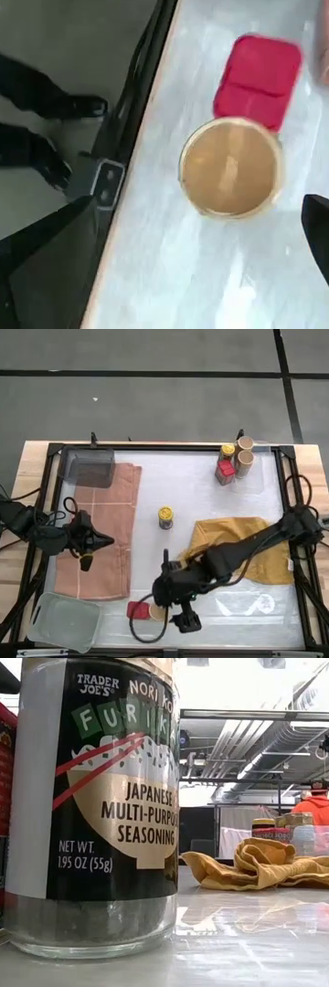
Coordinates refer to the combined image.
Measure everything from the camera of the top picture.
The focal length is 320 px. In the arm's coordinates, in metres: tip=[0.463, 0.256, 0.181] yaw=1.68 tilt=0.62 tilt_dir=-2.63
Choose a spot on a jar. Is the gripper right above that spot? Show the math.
Jar: at (231, 167)
Where the gripper would land: (226, 213)
Offset right in the picture ≈ 0.004 m
Offset up in the picture ≈ 0.025 m
Picture right, in the arm's axes = (cos(yaw), sin(yaw)) = (cos(1.68), sin(1.68)) = (-0.109, 0.994)
Picture up, in the arm's axes = (-sin(yaw), cos(yaw)) = (-0.994, -0.109)
Move = offset right × picture right + offset up × picture up = 0.004 × (-0.109, 0.994) + 0.025 × (-0.994, -0.109) = (-0.025, 0.001) m
Goal = tip + move = (0.463, 0.256) + (-0.025, 0.001) = (0.438, 0.257) m
Length of the move = √((-0.025)² + 0.001²) = 0.025 m
Lined up (within 0.02 m)? 0.025 ≥ 0.02, so no
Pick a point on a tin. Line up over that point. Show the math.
Tin: at (258, 70)
Where the gripper would land: (226, 213)
Offset right in the picture ≈ 0.022 m
Offset up in the picture ≈ 0.095 m
Picture right, in the arm's axes = (cos(yaw), sin(yaw)) = (cos(1.68), sin(1.68)) = (-0.109, 0.994)
Picture up, in the arm's axes = (-sin(yaw), cos(yaw)) = (-0.994, -0.109)
Move = offset right × picture right + offset up × picture up = 0.022 × (-0.109, 0.994) + 0.095 × (-0.994, -0.109) = (-0.097, 0.012) m
Goal = tip + move = (0.463, 0.256) + (-0.097, 0.012) = (0.366, 0.268) m
Length of the move = √((-0.097)² + 0.012²) = 0.098 m
Lined up before the move (within 0.02 m)? 0.098 ≥ 0.02, so no
